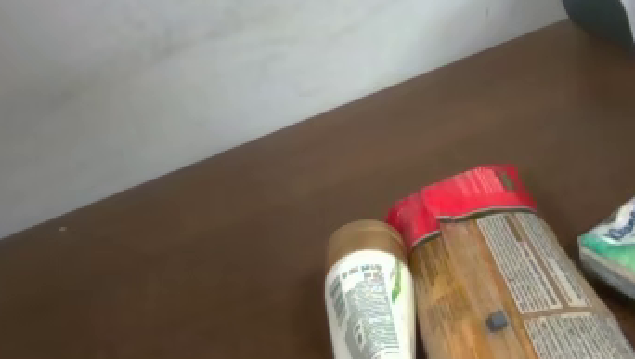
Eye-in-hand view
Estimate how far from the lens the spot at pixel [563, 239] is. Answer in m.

0.344

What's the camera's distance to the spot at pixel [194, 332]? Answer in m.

0.406

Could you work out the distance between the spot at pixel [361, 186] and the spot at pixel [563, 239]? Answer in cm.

17.2

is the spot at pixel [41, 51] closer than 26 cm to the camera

no

